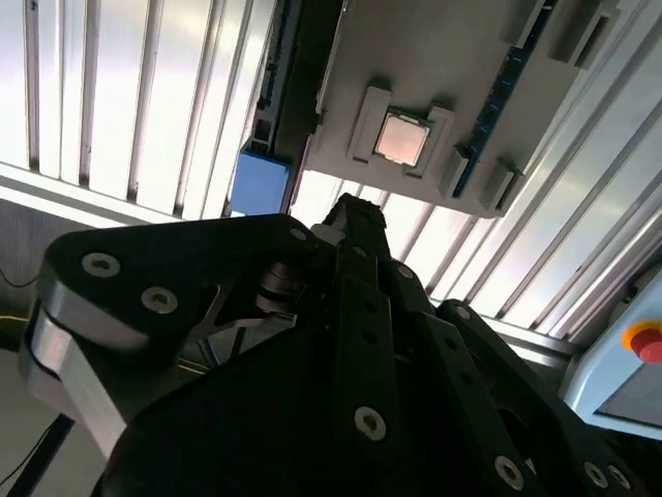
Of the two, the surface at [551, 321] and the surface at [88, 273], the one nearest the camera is the surface at [88, 273].
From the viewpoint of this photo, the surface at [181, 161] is 33 cm away.
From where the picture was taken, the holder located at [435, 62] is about 28 cm away.
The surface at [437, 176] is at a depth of 32 cm.
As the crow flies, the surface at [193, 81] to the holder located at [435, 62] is 17 cm.
